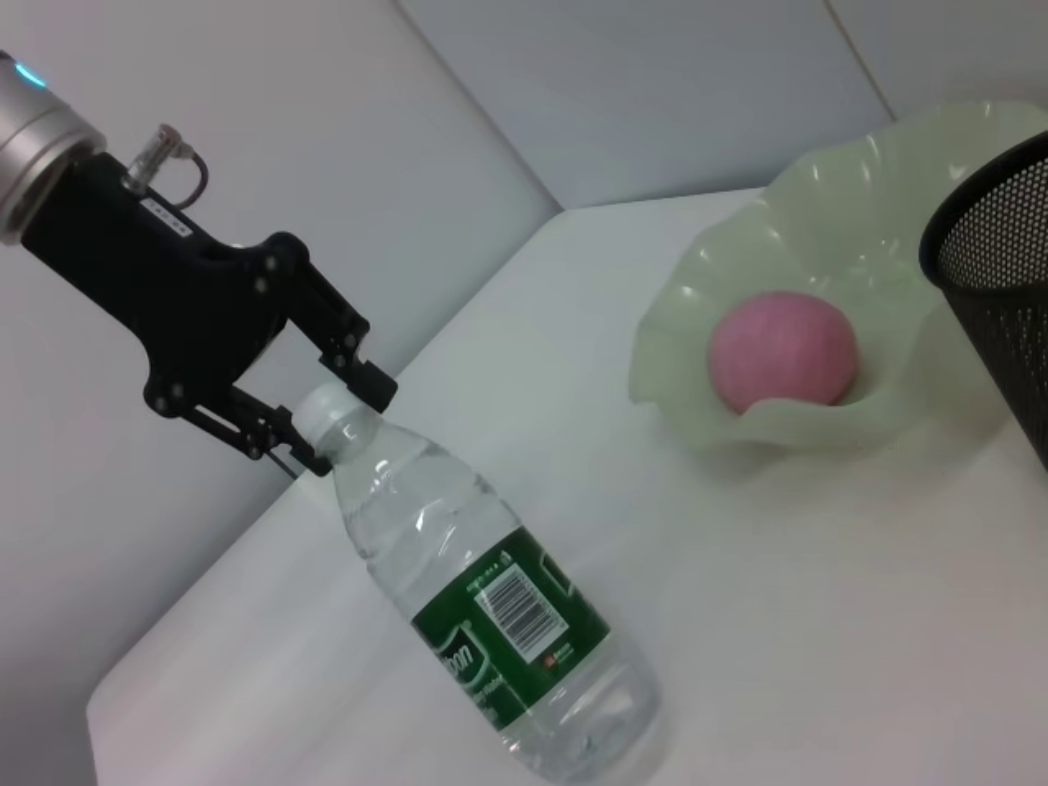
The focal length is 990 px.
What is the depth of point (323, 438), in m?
0.409
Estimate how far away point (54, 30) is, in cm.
74.7
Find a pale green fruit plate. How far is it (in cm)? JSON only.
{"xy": [831, 233], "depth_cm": 52.1}
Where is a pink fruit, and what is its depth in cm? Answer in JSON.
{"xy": [783, 344], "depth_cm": 42.9}
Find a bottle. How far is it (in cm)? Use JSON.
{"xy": [536, 659], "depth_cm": 37.4}
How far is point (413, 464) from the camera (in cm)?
39.8
